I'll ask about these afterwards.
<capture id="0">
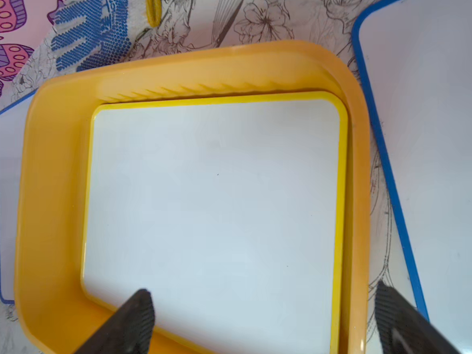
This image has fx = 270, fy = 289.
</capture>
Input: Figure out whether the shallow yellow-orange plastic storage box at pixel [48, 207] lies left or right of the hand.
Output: left
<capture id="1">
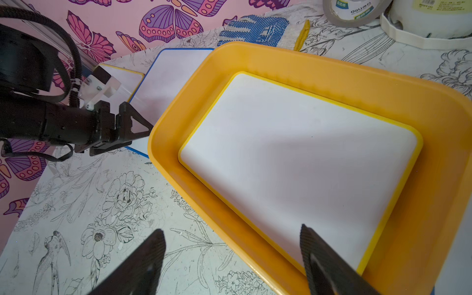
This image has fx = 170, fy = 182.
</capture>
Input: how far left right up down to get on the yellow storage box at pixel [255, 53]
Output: 3.9 cm right, 9.2 cm up
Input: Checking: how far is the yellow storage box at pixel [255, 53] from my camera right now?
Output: 29.2 cm
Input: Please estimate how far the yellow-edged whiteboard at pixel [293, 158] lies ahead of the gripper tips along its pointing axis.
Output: 14.9 cm
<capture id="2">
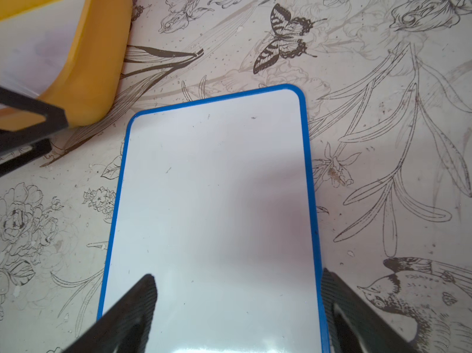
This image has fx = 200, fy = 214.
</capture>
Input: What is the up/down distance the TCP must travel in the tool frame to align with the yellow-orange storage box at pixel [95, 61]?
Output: 9.4 cm up
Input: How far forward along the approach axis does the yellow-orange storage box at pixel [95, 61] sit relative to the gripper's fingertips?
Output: 19.3 cm
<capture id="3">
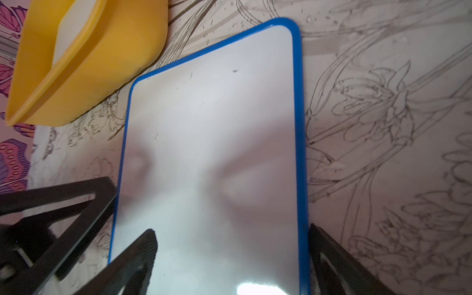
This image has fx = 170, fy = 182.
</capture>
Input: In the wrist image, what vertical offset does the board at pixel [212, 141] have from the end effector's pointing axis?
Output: 2.5 cm up
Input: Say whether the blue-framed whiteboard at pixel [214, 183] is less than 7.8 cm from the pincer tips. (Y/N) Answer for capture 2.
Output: N
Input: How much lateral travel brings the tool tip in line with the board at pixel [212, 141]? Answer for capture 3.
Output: 1.9 cm left
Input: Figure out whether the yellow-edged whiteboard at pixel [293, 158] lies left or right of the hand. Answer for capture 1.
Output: right
